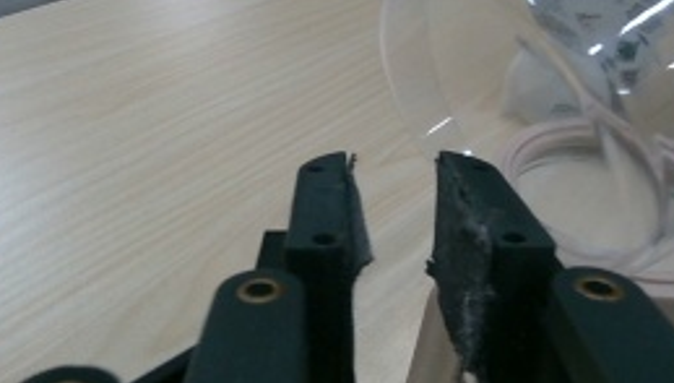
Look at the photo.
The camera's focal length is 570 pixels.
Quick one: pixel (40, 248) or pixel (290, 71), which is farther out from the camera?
pixel (290, 71)
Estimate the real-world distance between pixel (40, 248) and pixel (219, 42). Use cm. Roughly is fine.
21
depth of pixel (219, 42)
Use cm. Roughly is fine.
43
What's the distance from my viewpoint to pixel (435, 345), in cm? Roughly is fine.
17
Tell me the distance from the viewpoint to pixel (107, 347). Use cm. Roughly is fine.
24
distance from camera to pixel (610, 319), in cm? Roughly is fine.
6
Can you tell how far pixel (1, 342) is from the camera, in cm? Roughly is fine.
24
